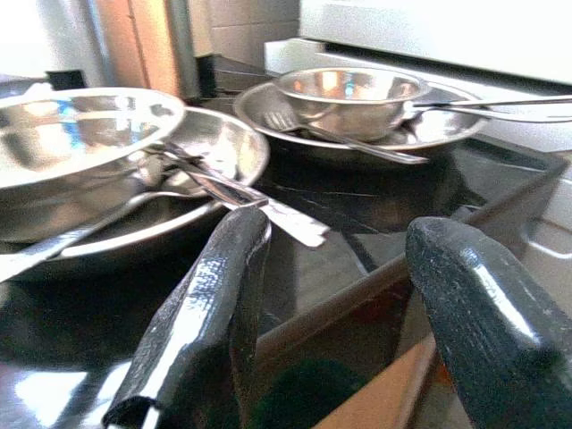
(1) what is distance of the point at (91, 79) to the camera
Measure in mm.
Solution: 346mm
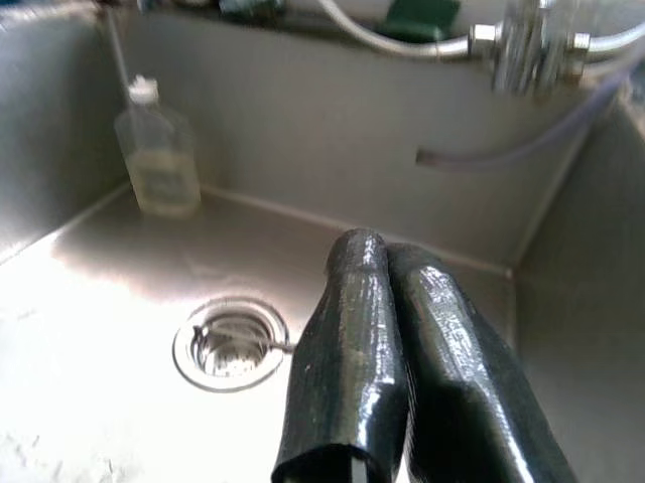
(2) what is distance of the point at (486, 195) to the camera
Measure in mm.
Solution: 433mm
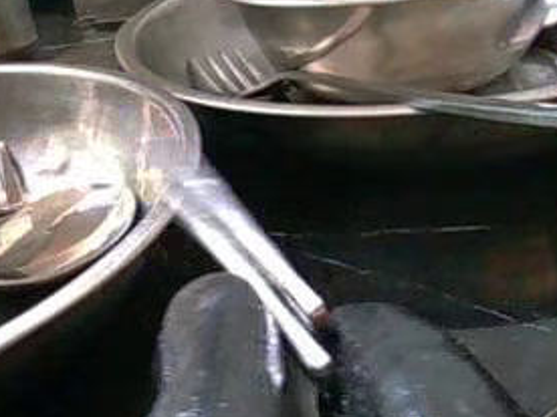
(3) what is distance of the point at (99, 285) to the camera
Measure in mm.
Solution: 146mm
